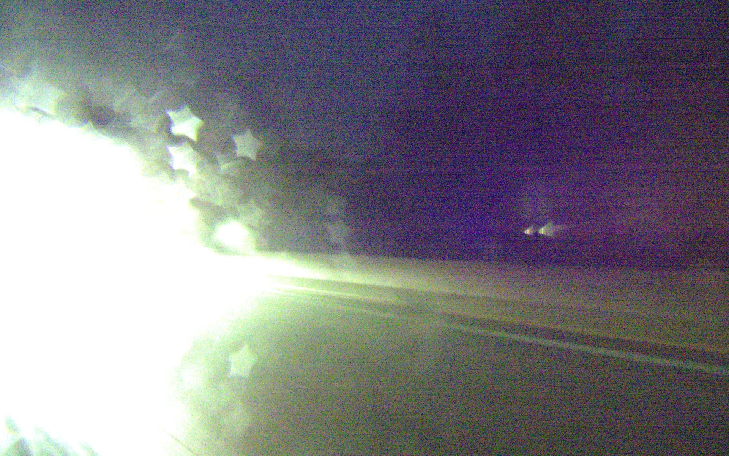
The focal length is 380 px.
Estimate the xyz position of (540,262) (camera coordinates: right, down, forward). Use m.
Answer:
(2.84, 0.54, 5.91)

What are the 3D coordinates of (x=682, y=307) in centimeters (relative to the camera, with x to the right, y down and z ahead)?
(410, 100, 481)

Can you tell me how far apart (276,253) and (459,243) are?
4.94 metres

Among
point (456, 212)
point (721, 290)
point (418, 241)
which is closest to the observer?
point (721, 290)

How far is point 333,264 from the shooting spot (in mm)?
8839

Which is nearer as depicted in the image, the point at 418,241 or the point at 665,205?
the point at 418,241

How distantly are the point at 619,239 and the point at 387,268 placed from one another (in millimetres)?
4446

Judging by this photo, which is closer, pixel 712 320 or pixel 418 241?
pixel 712 320

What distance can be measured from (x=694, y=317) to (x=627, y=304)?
2.24 feet

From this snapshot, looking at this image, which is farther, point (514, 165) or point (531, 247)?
point (514, 165)

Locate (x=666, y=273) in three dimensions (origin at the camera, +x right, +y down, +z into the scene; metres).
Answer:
(4.01, 0.59, 4.93)

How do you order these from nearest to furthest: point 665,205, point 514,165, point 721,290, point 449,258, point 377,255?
point 721,290
point 449,258
point 377,255
point 665,205
point 514,165

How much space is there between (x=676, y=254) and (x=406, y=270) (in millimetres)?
4610

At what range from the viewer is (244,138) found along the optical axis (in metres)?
2.31

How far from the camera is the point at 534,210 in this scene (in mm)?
32465

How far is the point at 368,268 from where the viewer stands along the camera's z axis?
8.16m

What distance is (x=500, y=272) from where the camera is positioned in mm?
6291

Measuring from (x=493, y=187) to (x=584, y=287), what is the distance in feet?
99.1

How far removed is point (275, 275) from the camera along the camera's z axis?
1012cm

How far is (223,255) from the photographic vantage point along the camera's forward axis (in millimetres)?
12022

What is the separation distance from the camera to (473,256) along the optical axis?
22.0 ft

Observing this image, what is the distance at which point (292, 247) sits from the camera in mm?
10284

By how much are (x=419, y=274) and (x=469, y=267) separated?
104cm
